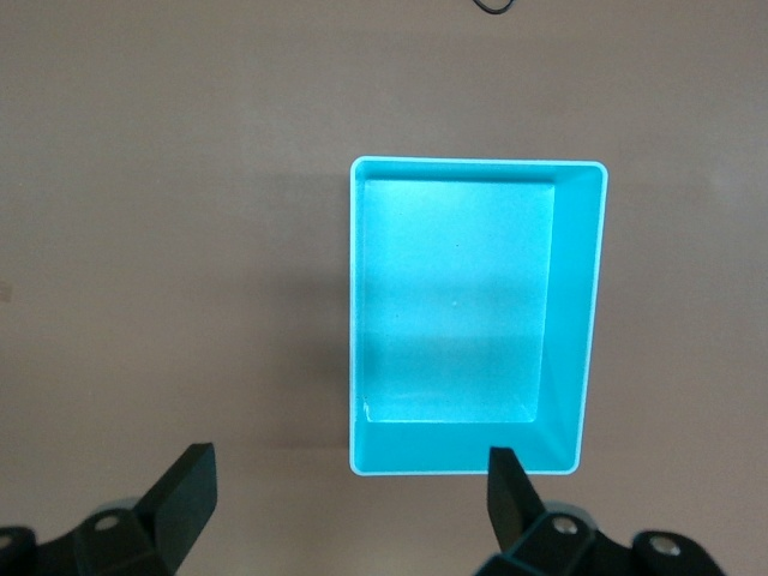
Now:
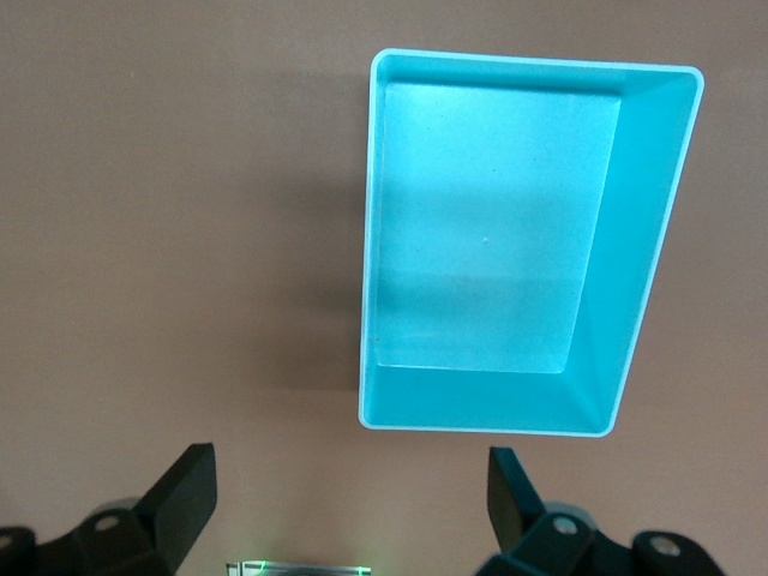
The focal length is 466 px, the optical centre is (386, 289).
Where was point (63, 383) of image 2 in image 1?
[74, 452]
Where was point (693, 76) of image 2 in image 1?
[598, 168]
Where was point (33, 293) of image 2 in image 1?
[55, 367]
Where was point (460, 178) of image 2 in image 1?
[429, 253]
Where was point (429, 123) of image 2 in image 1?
[400, 210]
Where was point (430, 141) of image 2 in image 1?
[402, 224]
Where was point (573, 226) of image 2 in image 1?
[528, 290]
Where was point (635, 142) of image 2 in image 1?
[568, 219]
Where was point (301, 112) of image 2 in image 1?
[295, 205]
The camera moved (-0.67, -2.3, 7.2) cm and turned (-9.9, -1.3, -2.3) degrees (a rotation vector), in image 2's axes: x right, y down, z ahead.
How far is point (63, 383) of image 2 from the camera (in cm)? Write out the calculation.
In image 1: (74, 452)
Lens distortion: small
With the camera's turn undone = (74, 452) rotated by (9.9, 1.3, 2.3) degrees = (97, 353)
Parallax in x = 97 - 63 = 34 px
Pixels from centre = 97 - 386 = -289 px
Depth = (focal length · move right - pixels from centre · move ahead) / parallax = (466 · (-0.67) - (-289) · 7.2) / 34 = (-312.22 - (-2080.8)) / 34 = 1768.58 / 34 = 52.0 cm
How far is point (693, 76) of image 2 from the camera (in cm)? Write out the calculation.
In image 1: (598, 168)
Lens distortion: small
With the camera's turn undone = (598, 168) rotated by (9.9, 1.3, 2.3) degrees = (631, 85)
Parallax in x = 631 - 693 = -62 px
Pixels from centre = 631 - 386 = 245 px
Depth = (focal length · move right - pixels from centre · move ahead) / parallax = (466 · (-0.67) - 245 · 7.2) / (-62) = (-312.22 - 1764) / (-62) = -2076.22 / (-62) = 33.5 cm
